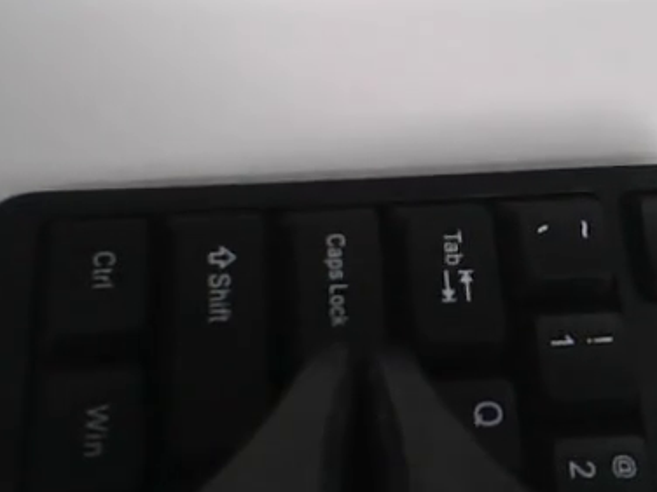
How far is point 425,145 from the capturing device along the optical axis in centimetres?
16.9

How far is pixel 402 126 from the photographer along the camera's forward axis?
0.170 metres

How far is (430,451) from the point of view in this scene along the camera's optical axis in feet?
0.281

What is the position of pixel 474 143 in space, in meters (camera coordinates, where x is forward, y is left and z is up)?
(0.169, -0.029, 0.020)

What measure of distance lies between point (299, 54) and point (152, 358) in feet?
0.235

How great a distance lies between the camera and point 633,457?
5.14 inches

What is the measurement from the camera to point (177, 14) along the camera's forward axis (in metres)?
0.176

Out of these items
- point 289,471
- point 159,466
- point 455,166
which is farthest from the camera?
point 455,166

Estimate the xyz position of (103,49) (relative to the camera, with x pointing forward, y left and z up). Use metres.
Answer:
(0.173, 0.045, 0.039)

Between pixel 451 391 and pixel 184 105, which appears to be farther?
pixel 184 105

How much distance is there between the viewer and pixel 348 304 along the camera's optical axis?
0.137 meters

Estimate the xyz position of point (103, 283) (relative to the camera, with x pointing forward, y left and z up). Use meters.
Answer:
(0.138, 0.036, -0.006)

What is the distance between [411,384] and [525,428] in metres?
0.040

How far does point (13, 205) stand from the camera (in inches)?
5.78

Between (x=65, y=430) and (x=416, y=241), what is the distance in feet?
0.201

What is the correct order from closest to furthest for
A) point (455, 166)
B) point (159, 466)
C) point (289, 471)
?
point (289, 471) < point (159, 466) < point (455, 166)

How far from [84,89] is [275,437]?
10.4cm

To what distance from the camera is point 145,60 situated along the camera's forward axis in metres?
0.172

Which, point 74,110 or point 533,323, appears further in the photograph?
point 74,110

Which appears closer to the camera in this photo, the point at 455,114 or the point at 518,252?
the point at 518,252

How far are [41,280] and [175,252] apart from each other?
0.072 ft

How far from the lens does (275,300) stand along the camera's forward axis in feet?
0.455

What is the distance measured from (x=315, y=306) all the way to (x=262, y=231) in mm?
15
